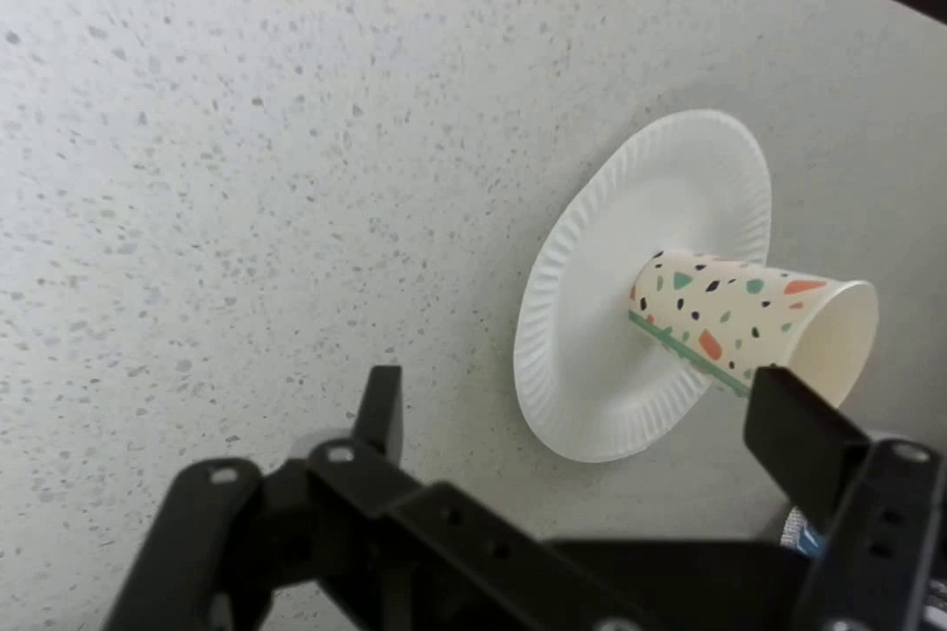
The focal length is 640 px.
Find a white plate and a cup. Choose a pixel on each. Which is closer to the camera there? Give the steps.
White plate: at (591, 342), depth: about 39.8 cm
Cup: at (718, 315), depth: about 33.9 cm
Depths: 33.9 < 39.8
Answer: cup
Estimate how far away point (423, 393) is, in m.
0.335
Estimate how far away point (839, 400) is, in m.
0.353
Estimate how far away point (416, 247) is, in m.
0.300
